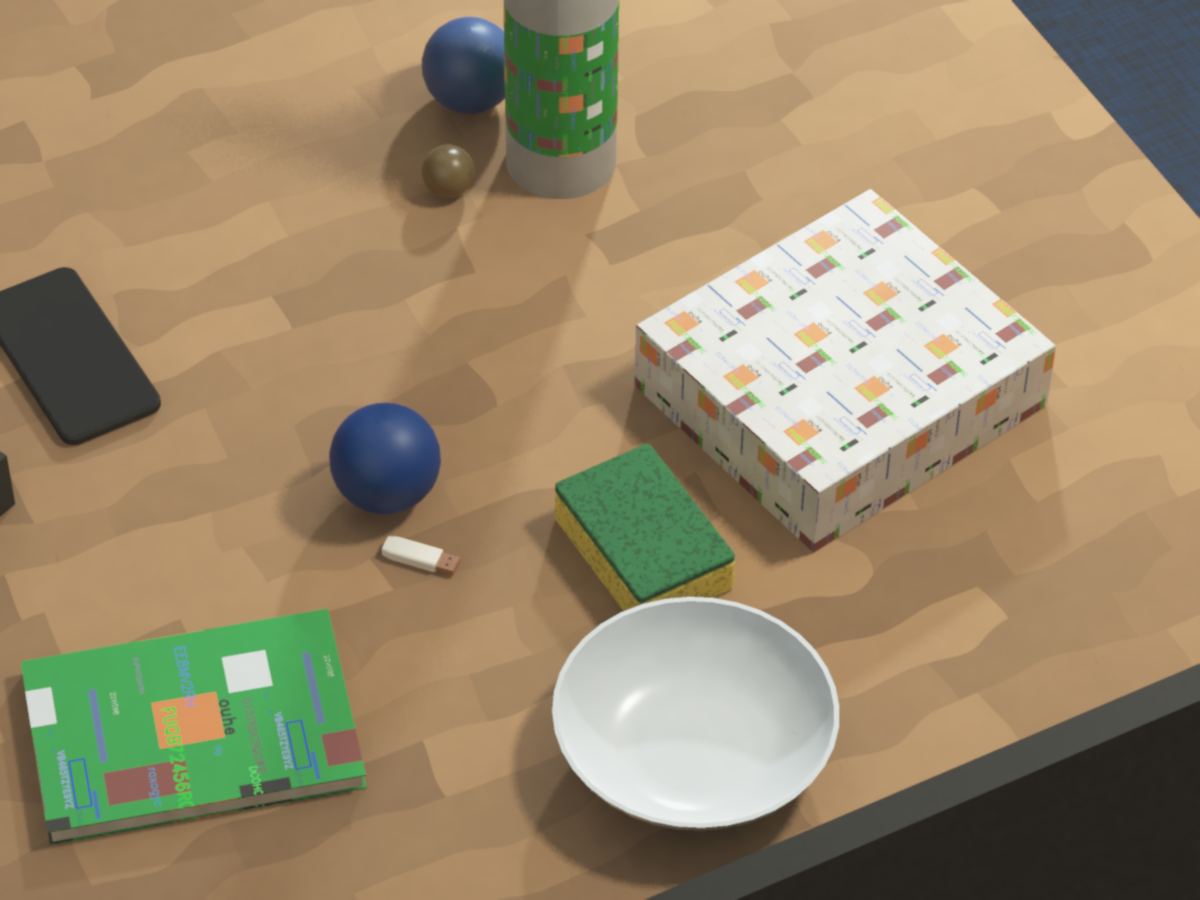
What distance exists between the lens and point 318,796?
215.1 centimetres

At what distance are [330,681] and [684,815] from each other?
0.231m

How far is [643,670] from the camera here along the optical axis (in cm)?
220.0

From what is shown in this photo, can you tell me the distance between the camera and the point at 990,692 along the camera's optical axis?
2205mm

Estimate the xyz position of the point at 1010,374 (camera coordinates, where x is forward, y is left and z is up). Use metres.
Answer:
(2.297, -0.259, 0.048)

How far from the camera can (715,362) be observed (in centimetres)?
230.1

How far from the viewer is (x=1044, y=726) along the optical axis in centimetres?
218.9

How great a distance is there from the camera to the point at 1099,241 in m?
2.455

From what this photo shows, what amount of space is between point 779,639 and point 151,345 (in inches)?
18.98

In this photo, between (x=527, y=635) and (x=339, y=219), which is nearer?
(x=527, y=635)

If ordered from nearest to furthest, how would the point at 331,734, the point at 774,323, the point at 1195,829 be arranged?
the point at 1195,829 < the point at 331,734 < the point at 774,323

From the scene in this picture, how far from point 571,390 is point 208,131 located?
347 millimetres

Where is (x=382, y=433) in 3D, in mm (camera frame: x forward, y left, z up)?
(2246, 134, 10)

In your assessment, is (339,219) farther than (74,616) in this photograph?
Yes

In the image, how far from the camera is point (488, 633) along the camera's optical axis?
2232 millimetres

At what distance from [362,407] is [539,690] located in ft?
0.712

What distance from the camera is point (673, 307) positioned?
7.649ft
